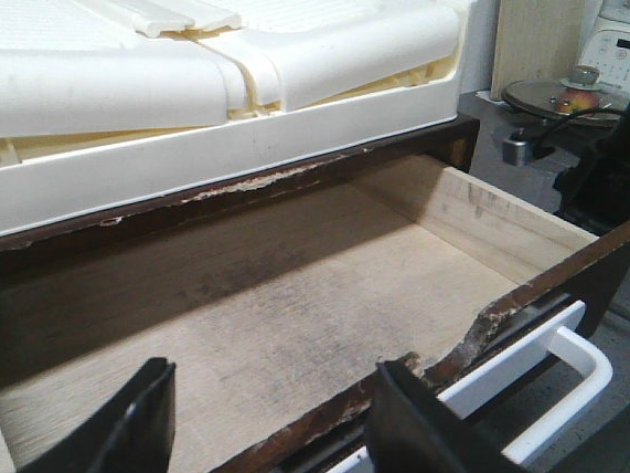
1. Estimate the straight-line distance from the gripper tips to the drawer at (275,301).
Close to 8.6 inches.
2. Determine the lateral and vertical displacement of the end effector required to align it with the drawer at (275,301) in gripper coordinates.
Go 0.1 inches right and 3.1 inches down.
